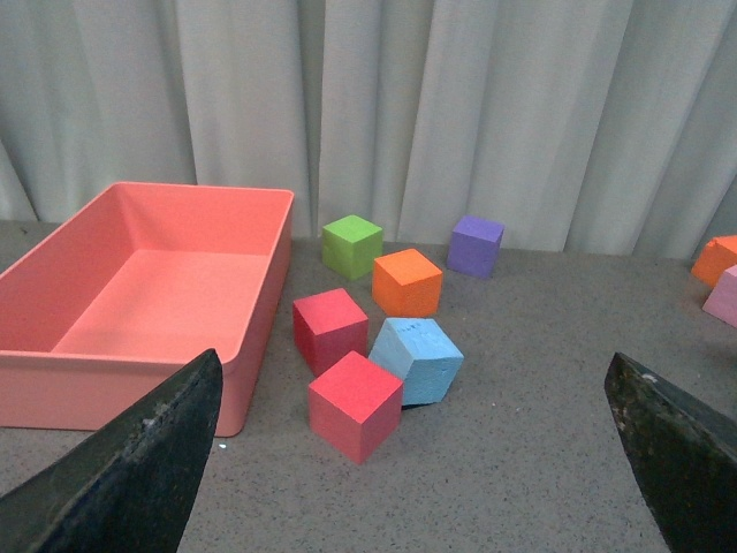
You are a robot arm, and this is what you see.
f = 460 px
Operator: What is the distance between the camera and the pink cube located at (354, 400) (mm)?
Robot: 378 mm
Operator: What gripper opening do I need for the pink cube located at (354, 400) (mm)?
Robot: 82 mm
